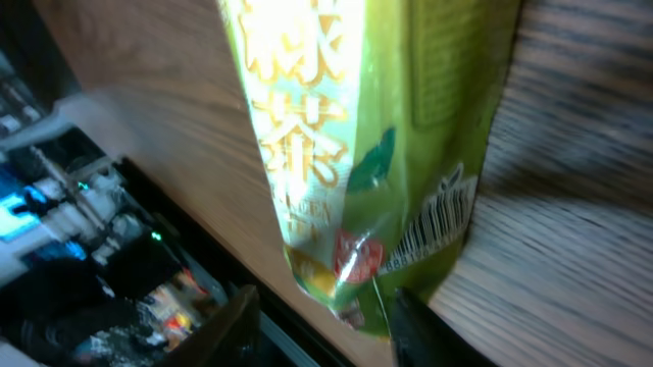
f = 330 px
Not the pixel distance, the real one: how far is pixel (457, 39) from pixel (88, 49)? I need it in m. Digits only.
0.335
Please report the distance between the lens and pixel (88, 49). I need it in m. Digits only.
0.285
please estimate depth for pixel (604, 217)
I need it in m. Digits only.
0.079
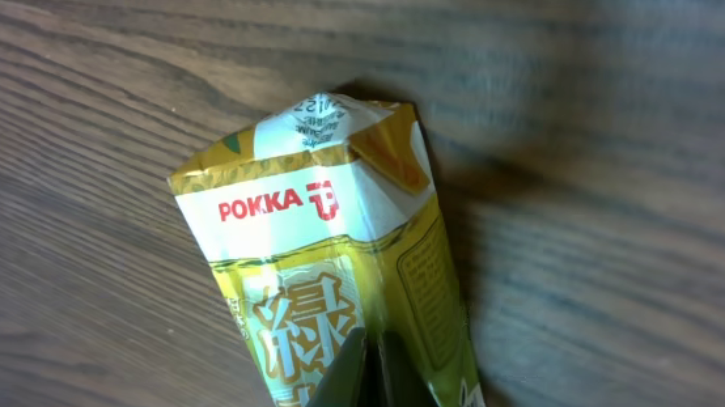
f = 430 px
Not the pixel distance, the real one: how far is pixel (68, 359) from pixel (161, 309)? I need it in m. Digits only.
0.090
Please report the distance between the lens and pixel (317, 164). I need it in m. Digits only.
0.083
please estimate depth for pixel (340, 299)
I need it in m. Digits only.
0.091
